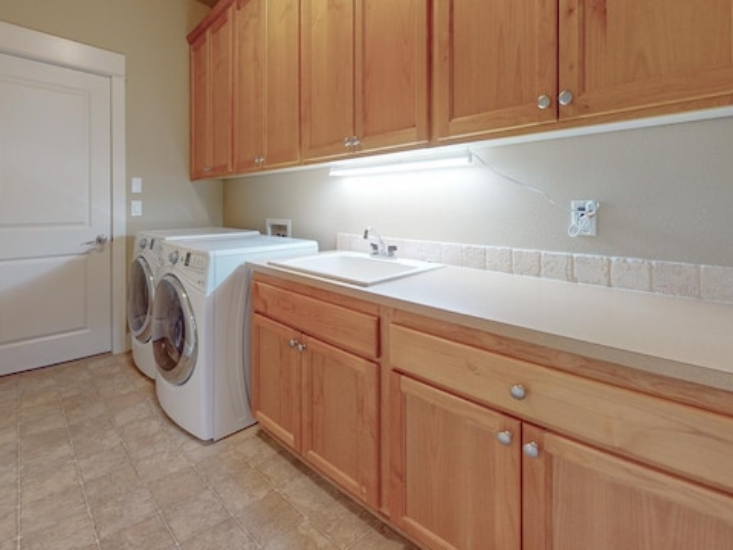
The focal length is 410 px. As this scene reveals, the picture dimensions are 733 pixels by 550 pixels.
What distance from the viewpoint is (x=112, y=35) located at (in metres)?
2.77

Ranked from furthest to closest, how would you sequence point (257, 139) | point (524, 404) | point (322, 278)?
point (257, 139) → point (322, 278) → point (524, 404)

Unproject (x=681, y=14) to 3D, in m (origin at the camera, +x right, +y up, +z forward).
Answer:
(0.72, 0.60, 1.02)

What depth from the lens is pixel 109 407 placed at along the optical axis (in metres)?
2.18

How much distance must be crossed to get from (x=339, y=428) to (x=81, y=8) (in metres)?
3.20

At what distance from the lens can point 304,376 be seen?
1.59 m

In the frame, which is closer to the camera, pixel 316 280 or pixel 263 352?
pixel 316 280

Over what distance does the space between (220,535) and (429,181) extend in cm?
161

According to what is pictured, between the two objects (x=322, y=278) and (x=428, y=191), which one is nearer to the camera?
(x=322, y=278)

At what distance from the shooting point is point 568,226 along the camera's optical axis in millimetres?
1497

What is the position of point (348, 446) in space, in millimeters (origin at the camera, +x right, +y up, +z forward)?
(-69, -603, 1444)

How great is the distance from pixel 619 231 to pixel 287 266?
1175mm

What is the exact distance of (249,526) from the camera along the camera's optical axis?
4.65 feet

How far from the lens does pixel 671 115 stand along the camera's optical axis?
1.07 meters

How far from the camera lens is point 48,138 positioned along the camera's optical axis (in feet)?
8.42

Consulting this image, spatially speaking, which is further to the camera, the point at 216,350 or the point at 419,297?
the point at 216,350

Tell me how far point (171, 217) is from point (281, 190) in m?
1.04

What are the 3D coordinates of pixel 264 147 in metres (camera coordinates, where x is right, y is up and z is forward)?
(-0.57, 0.71, 2.24)

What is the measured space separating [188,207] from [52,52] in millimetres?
1296

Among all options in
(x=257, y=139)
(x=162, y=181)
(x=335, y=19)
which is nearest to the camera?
(x=335, y=19)

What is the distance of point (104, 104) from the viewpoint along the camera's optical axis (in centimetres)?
278

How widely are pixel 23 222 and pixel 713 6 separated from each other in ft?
11.1

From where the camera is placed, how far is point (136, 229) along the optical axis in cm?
298
